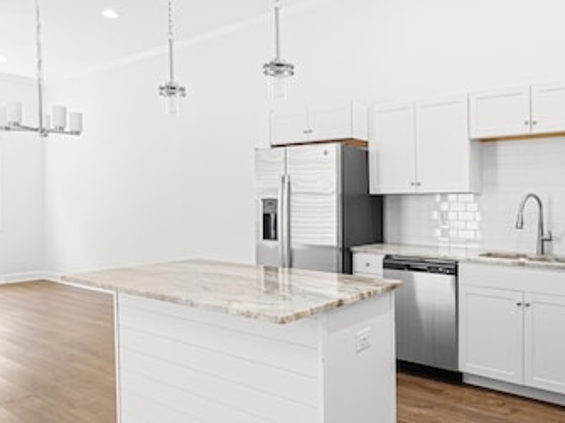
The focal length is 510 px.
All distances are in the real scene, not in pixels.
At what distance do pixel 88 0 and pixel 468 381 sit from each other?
4.92 metres

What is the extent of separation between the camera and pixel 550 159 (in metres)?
3.85

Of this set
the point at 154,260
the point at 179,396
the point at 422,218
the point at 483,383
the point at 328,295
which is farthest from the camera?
the point at 154,260

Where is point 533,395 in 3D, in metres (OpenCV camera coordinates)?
(1.67, 1.21, 3.53)

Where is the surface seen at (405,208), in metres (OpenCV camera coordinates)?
(1.10, -0.04, 4.60)

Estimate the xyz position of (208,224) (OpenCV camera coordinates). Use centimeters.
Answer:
(-91, 15, 623)

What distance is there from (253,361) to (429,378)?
204 cm

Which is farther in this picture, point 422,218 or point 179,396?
point 422,218

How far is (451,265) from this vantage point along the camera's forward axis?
3.73m

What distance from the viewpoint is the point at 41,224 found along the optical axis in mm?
8800

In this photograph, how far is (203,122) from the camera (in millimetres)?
6241

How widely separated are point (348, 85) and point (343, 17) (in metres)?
0.68

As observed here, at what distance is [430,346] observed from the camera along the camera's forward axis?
153 inches

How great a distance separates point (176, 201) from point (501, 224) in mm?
4048

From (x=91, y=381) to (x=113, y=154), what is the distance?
4320mm

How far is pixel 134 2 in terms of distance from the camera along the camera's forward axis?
203 inches

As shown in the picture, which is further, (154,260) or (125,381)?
(154,260)

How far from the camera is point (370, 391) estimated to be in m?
2.52

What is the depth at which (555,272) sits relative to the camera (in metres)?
3.32

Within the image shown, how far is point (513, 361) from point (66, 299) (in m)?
5.73

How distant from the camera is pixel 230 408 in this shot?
255 centimetres

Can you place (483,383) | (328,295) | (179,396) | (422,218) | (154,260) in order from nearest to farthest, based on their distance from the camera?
1. (328,295)
2. (179,396)
3. (483,383)
4. (422,218)
5. (154,260)

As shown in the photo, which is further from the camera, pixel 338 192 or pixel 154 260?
pixel 154 260
